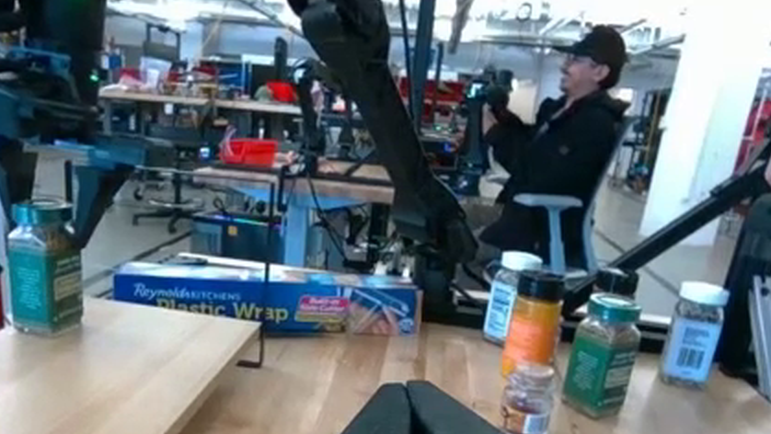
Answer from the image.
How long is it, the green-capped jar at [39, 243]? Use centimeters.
10.9 cm
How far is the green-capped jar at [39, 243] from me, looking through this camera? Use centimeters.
46.6 cm
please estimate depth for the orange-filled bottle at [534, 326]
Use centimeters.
58.8 cm
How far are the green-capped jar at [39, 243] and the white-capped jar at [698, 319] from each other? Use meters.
0.627 m
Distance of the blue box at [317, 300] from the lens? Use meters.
0.680 m
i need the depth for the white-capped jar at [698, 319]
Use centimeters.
61.4 cm
